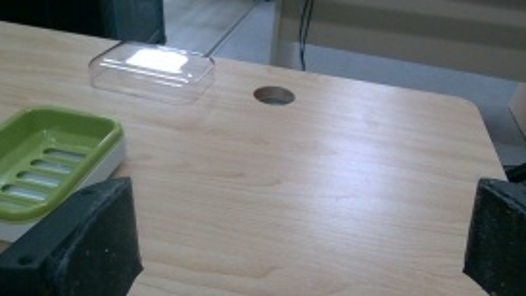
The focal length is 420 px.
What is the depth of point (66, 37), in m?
0.572
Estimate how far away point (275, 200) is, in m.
0.345
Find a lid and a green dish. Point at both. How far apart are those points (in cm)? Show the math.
Lid: pixel (152, 70), depth ~ 45.6 cm
Green dish: pixel (22, 172), depth ~ 32.8 cm
Gap in the image plane ~ 13.2 cm
Depth gap = 45.6 - 32.8 = 12.8 cm
Total distance = sqrt(gap in the image plane**2 + depth gap**2) = sqrt(13.2**2 + 12.8**2) = 18.4 cm
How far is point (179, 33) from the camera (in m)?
2.422
